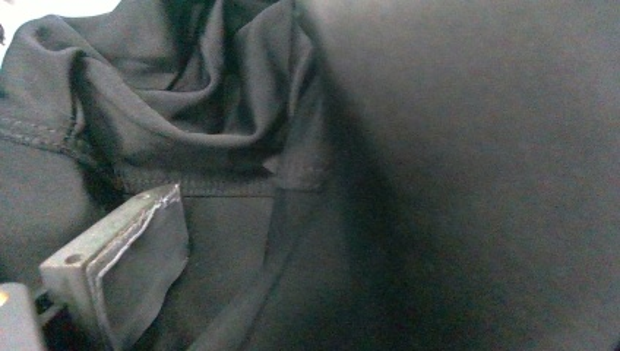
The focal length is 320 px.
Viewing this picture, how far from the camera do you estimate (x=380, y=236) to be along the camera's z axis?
0.060 metres

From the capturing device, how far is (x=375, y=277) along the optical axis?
6.0 cm

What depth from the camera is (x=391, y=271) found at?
0.193ft
